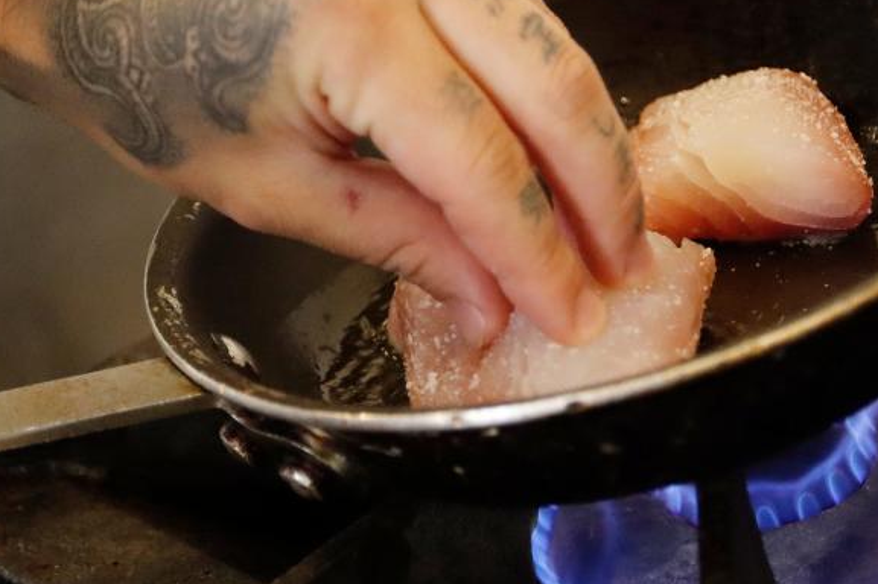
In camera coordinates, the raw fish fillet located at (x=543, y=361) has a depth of 52.8 cm.
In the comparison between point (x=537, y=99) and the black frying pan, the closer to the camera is point (x=537, y=99).
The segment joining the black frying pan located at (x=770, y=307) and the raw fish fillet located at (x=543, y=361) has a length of 7.6 cm.
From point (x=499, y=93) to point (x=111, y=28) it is 9.8 cm.
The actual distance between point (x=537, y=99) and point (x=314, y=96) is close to 5.0 cm.
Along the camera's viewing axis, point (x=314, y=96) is 50.4 cm out.
